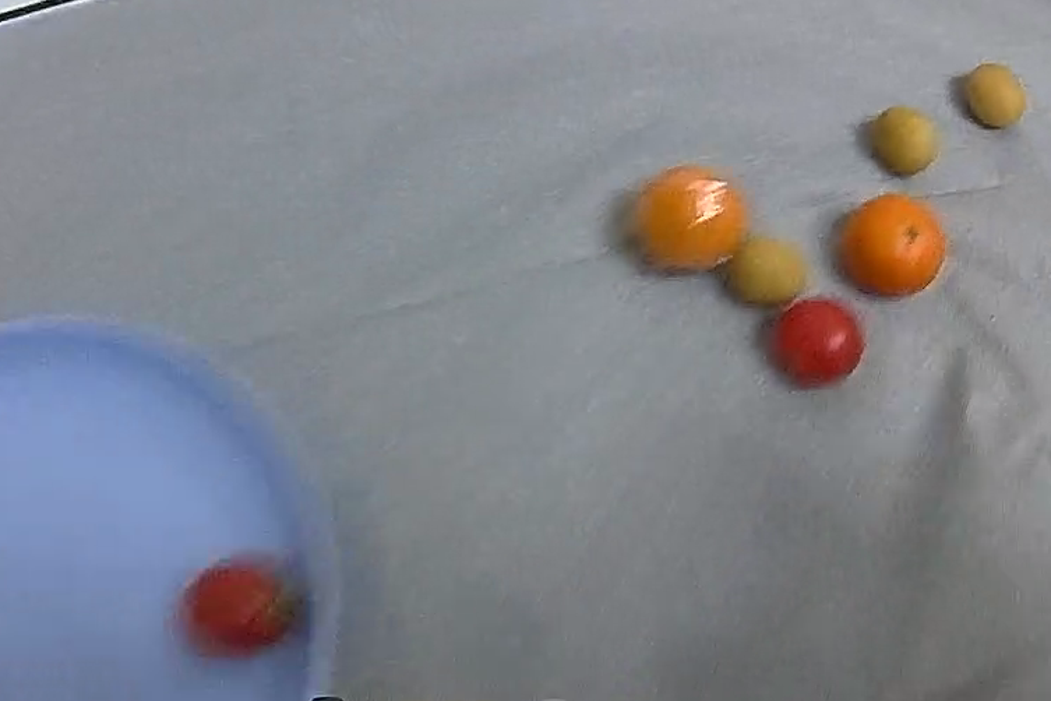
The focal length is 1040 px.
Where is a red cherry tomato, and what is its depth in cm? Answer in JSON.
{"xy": [813, 338], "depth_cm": 31.8}
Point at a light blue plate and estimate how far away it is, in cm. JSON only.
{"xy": [14, 507], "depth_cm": 30.3}
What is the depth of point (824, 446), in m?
0.319
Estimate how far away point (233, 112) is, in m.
0.372
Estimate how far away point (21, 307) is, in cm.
34.0
